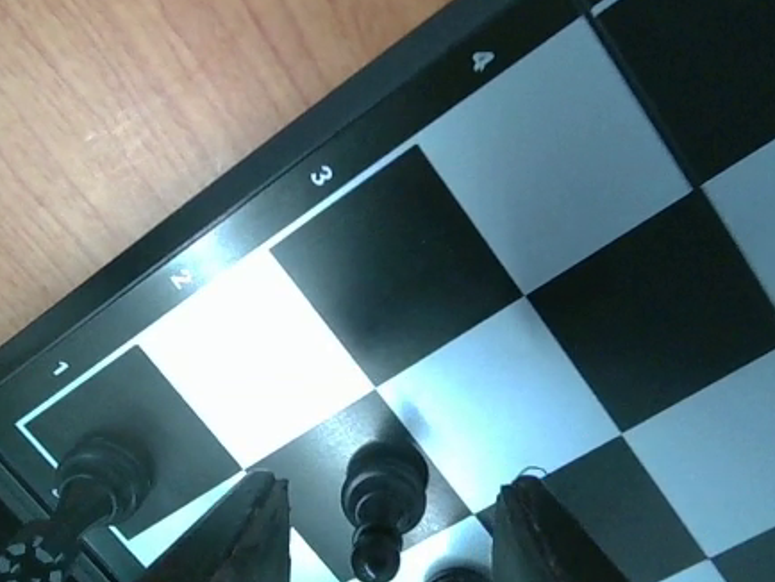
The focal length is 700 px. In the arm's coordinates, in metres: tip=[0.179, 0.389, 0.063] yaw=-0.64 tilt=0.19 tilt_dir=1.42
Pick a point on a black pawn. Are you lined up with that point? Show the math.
Black pawn: pixel (386, 475)
Where the gripper would land: (415, 401)
Offset right in the image: about -0.004 m
Offset up in the image: about -0.013 m
Image right, in the arm's axes = (cos(yaw), sin(yaw)) = (cos(-0.64), sin(-0.64)) = (0.802, -0.597)
Image up, in the arm's axes = (-sin(yaw), cos(yaw)) = (0.597, 0.802)
Move = offset right * image right + offset up * image up = -0.004 * (0.802, -0.597) + (-0.013) * (0.597, 0.802) = (-0.011, -0.008) m
Target = tip + move = (0.179, 0.389) + (-0.011, -0.008) = (0.168, 0.381) m
Distance to move = sqrt((-0.011)^2 + (-0.008)^2) = 0.014 m
Lined up (within 0.02 m)? 0.014 < 0.02, so yes
